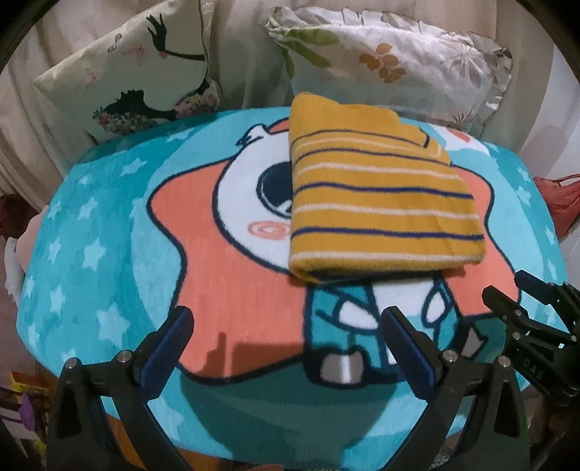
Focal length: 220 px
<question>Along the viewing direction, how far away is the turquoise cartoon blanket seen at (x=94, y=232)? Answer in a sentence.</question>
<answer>The camera is separated from the turquoise cartoon blanket seen at (x=94, y=232) by 253 mm.</answer>
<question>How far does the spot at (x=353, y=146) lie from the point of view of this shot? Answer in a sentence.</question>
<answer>The picture puts the spot at (x=353, y=146) at a depth of 202 mm.</answer>
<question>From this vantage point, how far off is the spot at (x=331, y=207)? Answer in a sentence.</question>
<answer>The estimated depth of the spot at (x=331, y=207) from the camera is 179 mm.</answer>
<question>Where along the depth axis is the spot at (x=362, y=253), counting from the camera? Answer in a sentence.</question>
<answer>Along the camera's viewing axis, the spot at (x=362, y=253) is 165 mm out.</answer>
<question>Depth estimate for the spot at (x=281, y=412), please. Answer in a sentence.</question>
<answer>In this image, the depth of the spot at (x=281, y=412) is roughly 150 mm.</answer>
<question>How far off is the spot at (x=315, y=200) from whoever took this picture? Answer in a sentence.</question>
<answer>The camera is separated from the spot at (x=315, y=200) by 183 mm.</answer>
